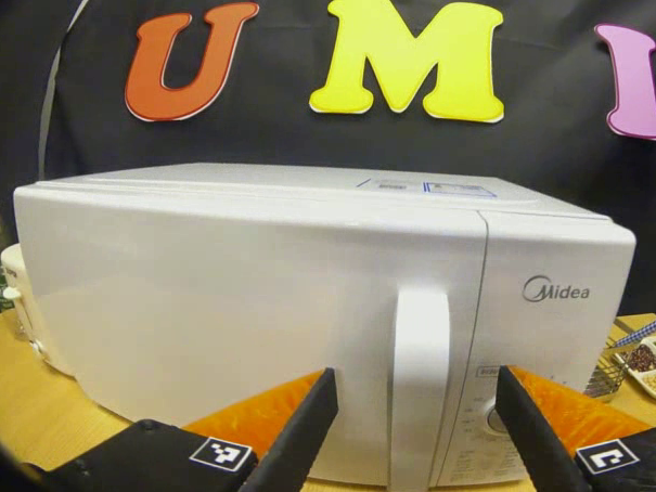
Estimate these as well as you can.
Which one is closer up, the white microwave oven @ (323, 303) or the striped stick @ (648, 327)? the white microwave oven
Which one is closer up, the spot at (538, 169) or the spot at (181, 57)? the spot at (538, 169)
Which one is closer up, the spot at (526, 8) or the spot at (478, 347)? the spot at (478, 347)
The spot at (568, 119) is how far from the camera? 451mm
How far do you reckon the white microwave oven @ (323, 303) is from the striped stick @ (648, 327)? 283mm
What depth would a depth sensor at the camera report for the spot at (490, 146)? 511mm
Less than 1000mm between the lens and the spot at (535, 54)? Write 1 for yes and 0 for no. 1
